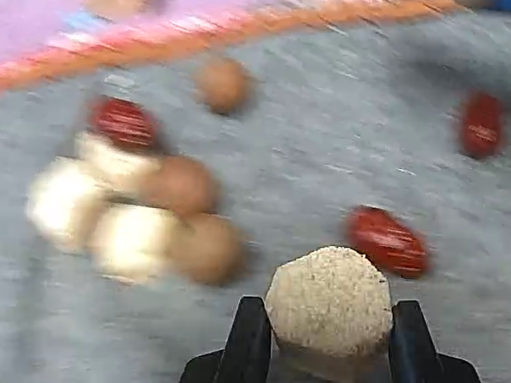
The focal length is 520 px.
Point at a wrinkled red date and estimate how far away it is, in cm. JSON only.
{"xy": [377, 234], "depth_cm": 16.9}
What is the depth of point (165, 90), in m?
0.223
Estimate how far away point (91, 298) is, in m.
0.162
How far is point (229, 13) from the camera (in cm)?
25.7
